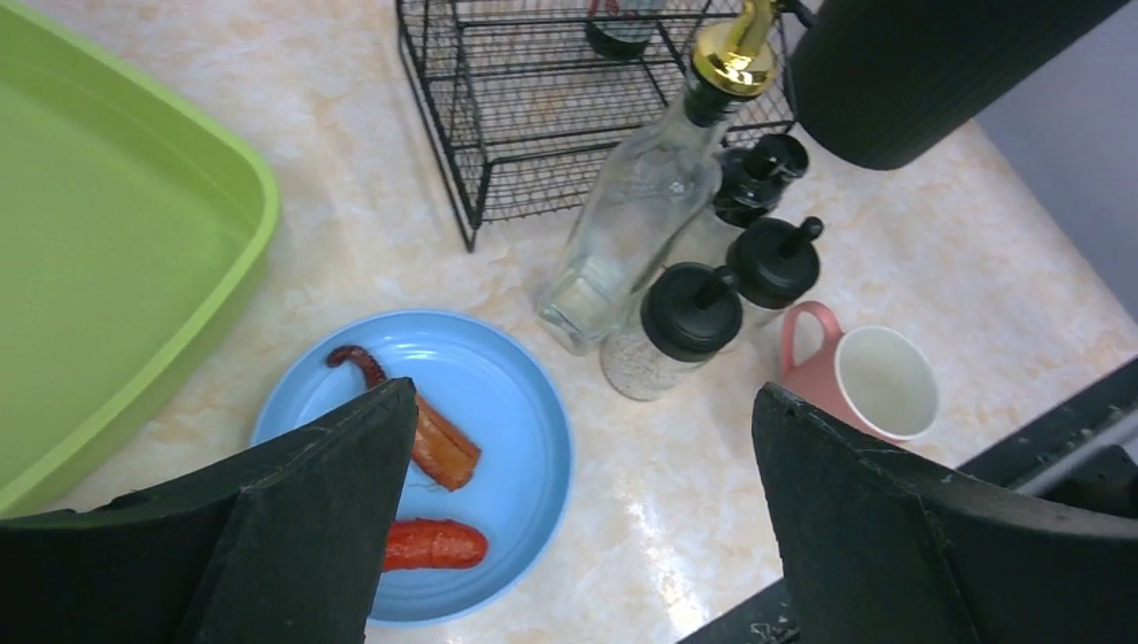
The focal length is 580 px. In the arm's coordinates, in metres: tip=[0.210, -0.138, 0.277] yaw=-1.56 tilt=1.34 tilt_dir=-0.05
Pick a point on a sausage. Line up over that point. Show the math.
Sausage: pixel (428, 544)
Where the gripper would land: (482, 527)
Gap right in the image ≈ -0.033 m
Gap up in the image ≈ -0.014 m
Image right, in the arm's axes = (cos(yaw), sin(yaw)) = (cos(-1.56), sin(-1.56)) = (0.011, -1.000)
Image up, in the arm's axes = (-sin(yaw), cos(yaw)) = (1.000, 0.011)
Move = gap right × image right + gap up × image up = -0.033 × (0.011, -1.000) + (-0.014) × (1.000, 0.011) = (-0.014, 0.033) m
Target = tip + move = (0.210, -0.138) + (-0.014, 0.033) = (0.196, -0.105) m
Distance to move = √((-0.014)² + 0.033²) = 0.036 m
Lined up before moving (within 0.02 m)? 0.036 ≥ 0.02, so no
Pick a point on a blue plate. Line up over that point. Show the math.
Blue plate: pixel (475, 374)
Where the gripper would land: (482, 527)
Gap right in the image ≈ -0.013 m
Gap up in the image ≈ 0.103 m
Image right, in the arm's axes = (cos(yaw), sin(yaw)) = (cos(-1.56), sin(-1.56)) = (0.011, -1.000)
Image up, in the arm's axes = (-sin(yaw), cos(yaw)) = (1.000, 0.011)
Move = gap right × image right + gap up × image up = -0.013 × (0.011, -1.000) + 0.103 × (1.000, 0.011) = (0.103, 0.014) m
Target = tip + move = (0.210, -0.138) + (0.103, 0.014) = (0.313, -0.124) m
Distance to move = √(0.103² + 0.014²) = 0.104 m
Lined up before moving (within 0.02 m)? 0.104 ≥ 0.02, so no
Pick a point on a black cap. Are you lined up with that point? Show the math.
Black cap: pixel (689, 307)
Where the gripper would land: (482, 527)
Gap right in the image ≈ 0.107 m
Gap up in the image ≈ 0.119 m
Image right, in the arm's axes = (cos(yaw), sin(yaw)) = (cos(-1.56), sin(-1.56)) = (0.011, -1.000)
Image up, in the arm's axes = (-sin(yaw), cos(yaw)) = (1.000, 0.011)
Move = gap right × image right + gap up × image up = 0.107 × (0.011, -1.000) + 0.119 × (1.000, 0.011) = (0.120, -0.106) m
Target = tip + move = (0.210, -0.138) + (0.120, -0.106) = (0.330, -0.244) m
Distance to move = √(0.120² + (-0.106)²) = 0.160 m
Lined up (within 0.02 m)? 0.160 ≥ 0.02, so no
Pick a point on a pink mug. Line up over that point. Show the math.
Pink mug: pixel (867, 381)
Where the gripper would land: (482, 527)
Gap right in the image ≈ 0.278 m
Gap up in the image ≈ 0.106 m
Image right, in the arm's axes = (cos(yaw), sin(yaw)) = (cos(-1.56), sin(-1.56)) = (0.011, -1.000)
Image up, in the arm's axes = (-sin(yaw), cos(yaw)) = (1.000, 0.011)
Move = gap right × image right + gap up × image up = 0.278 × (0.011, -1.000) + 0.106 × (1.000, 0.011) = (0.109, -0.277) m
Target = tip + move = (0.210, -0.138) + (0.109, -0.277) = (0.319, -0.415) m
Distance to move = √(0.109² + (-0.277)²) = 0.298 m
Lined up before moving (within 0.02 m)? 0.298 ≥ 0.02, so no
